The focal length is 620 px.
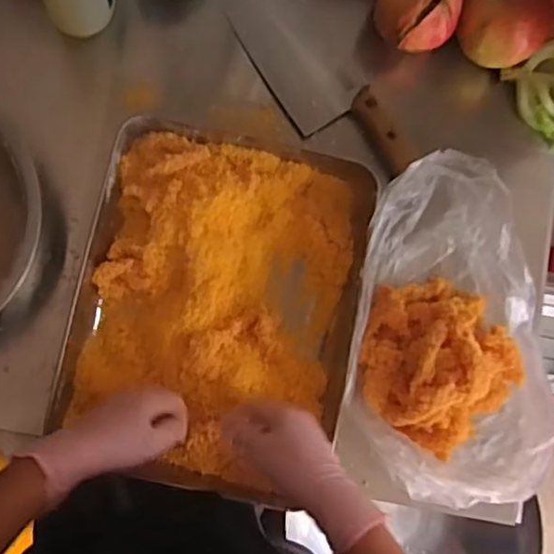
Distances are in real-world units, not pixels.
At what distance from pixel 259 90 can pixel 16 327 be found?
0.38 metres

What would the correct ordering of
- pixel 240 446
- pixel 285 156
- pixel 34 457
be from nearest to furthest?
pixel 34 457 < pixel 240 446 < pixel 285 156

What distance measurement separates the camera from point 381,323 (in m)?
0.65

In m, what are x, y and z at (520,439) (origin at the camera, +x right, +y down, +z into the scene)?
(0.246, 0.167, 0.679)

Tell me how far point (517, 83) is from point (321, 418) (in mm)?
436

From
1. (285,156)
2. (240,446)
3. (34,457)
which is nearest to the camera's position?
(34,457)

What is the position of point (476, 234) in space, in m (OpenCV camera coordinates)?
(0.203, -0.044, 0.679)

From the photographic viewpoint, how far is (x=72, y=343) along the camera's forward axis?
1.970 ft

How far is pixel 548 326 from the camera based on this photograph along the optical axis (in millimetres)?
871

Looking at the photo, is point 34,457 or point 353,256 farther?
point 353,256

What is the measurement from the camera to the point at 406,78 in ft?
2.49

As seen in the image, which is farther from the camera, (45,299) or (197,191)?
(45,299)

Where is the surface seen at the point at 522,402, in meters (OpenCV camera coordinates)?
(0.249, 0.130, 0.680)

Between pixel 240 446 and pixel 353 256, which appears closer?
pixel 240 446

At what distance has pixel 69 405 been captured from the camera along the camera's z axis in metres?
0.61

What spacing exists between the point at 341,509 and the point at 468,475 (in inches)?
6.83

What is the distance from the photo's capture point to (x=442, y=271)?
708 millimetres

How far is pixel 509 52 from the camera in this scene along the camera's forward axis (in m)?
0.69

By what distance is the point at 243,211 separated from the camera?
2.153ft

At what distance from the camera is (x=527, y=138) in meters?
0.76

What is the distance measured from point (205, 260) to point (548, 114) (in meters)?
0.42

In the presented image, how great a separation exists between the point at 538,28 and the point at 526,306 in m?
0.29

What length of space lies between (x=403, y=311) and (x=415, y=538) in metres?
0.94
